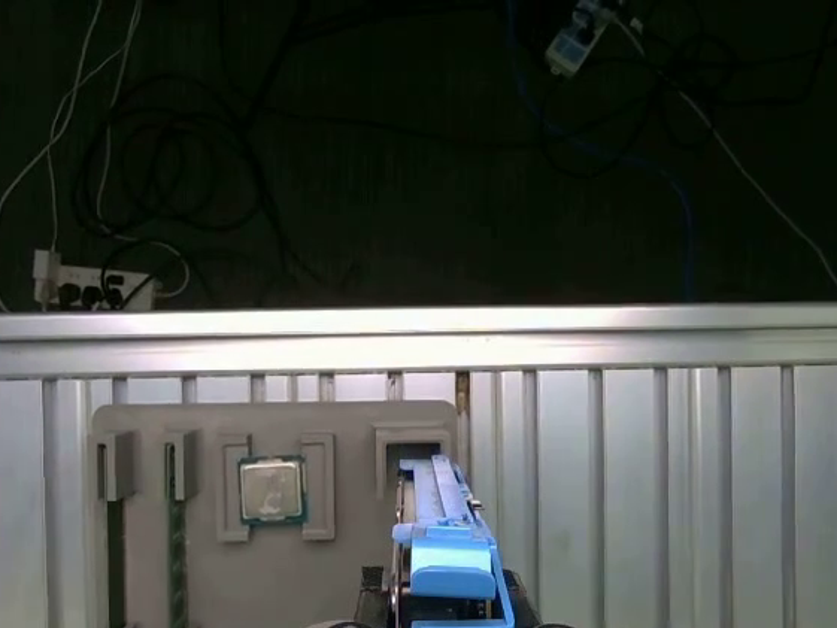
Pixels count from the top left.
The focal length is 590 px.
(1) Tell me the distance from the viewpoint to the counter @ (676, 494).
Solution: 35.6 cm.
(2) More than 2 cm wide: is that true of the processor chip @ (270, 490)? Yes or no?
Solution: Yes.
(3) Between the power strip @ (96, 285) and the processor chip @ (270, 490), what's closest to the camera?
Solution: The processor chip.
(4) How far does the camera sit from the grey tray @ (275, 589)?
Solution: 33.8 cm.
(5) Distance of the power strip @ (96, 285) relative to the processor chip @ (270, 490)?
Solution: 100.4 cm.
